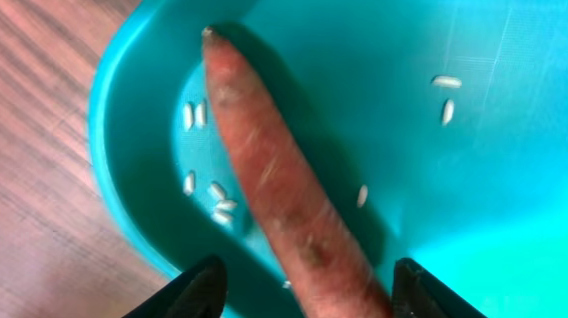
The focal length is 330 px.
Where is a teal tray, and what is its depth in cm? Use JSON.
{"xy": [500, 200], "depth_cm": 10.1}
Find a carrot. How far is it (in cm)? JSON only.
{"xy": [344, 300], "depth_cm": 8.4}
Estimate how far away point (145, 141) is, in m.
0.090
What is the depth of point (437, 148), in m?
0.095
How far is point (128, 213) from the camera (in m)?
0.090
